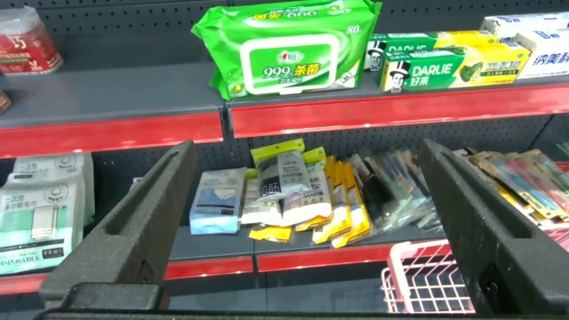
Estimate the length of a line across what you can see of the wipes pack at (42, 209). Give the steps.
Actual size ≈ 21.8 cm
Edge pixels: (42, 171), (42, 267)
Size in pixels = 267 - 171 = 96 px
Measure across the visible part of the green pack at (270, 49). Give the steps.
Actual size ≈ 18.1 cm
Edge pixels: (211, 54), (367, 42)
Size in pixels = sqrt((367 - 211)^2 + (54 - 42)^2) = 156 px
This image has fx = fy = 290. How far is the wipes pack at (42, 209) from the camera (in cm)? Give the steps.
Depth = focal length * actual size / size in pixels = 290 * 21.8 / 96 = 65.9 cm
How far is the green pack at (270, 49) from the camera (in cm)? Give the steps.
Depth = focal length * actual size / size in pixels = 290 * 18.1 / 156 = 33.6 cm
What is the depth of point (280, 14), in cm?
33.3
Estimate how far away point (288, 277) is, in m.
0.967
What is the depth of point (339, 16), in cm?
32.0
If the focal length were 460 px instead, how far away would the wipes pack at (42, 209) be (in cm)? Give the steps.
Depth = focal length * actual size / size in pixels = 460 * 21.8 / 96 = 104.5 cm
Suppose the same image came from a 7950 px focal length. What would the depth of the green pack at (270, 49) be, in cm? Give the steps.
Depth = focal length * actual size / size in pixels = 7950 * 18.1 / 156 = 922.4 cm
